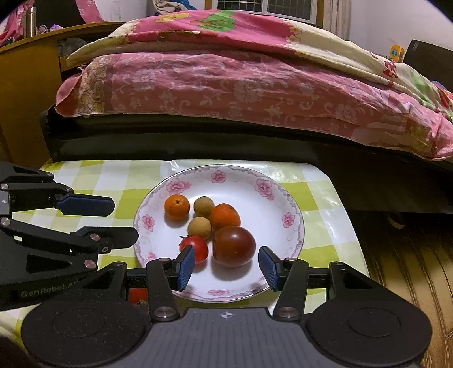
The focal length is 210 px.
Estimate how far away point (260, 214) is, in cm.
24.8
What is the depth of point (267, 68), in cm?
26.3
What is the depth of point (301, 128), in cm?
29.6
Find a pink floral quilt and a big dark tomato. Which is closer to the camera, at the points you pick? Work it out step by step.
Pink floral quilt: pixel (240, 85), depth ≈ 26.7 cm
Big dark tomato: pixel (234, 246), depth ≈ 18.1 cm
Depths: 18.1 < 26.7
Closer to the camera: big dark tomato
